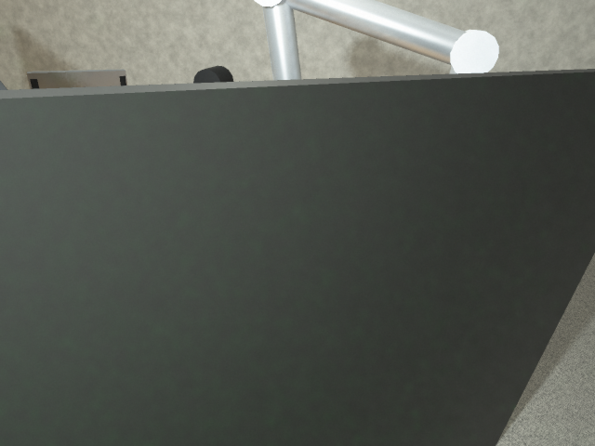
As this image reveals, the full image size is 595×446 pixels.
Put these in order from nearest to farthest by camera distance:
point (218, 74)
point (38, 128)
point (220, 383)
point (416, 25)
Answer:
point (38, 128) < point (220, 383) < point (416, 25) < point (218, 74)

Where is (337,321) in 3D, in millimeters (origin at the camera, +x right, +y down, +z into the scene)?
(42, 103, 410)

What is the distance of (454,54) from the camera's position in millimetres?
788

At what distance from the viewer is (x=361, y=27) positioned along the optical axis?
83.0 cm

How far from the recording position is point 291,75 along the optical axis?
0.911m

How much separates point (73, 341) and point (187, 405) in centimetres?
12.7

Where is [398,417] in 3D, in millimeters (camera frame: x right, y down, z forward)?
(163, 315, 635)

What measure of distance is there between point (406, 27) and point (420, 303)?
0.589 m

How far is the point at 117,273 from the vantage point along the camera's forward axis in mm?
243

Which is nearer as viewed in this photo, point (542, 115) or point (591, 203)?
point (542, 115)

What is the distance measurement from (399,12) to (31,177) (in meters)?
0.809

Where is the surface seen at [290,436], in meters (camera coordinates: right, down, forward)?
(-0.008, 0.249, 0.458)

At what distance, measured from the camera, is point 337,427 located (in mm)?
522

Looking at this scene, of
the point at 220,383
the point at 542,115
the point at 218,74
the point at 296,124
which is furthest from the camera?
the point at 218,74

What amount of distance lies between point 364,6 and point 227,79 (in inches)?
18.46

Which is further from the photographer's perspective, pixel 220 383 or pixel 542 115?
pixel 542 115

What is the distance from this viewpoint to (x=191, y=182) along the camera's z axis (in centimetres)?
24.5

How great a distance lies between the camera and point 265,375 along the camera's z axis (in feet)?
1.240

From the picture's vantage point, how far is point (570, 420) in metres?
1.351

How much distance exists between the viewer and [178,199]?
0.802 ft

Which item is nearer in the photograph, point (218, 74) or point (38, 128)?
point (38, 128)

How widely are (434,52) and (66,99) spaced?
79.6 cm

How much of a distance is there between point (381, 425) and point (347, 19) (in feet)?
2.536
